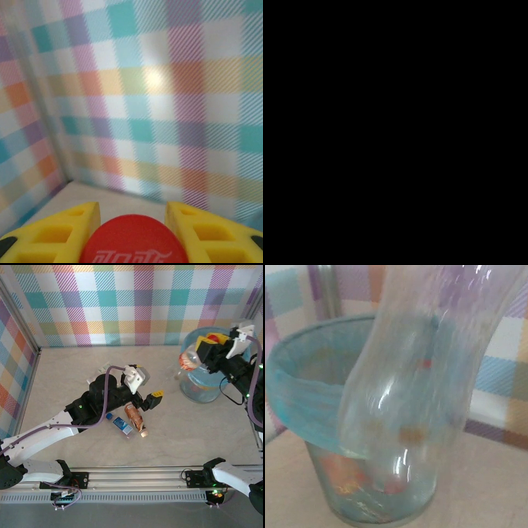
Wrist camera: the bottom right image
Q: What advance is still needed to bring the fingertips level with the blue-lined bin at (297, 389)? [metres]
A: 0.245 m
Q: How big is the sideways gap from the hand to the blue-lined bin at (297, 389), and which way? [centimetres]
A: Left by 9.8 cm
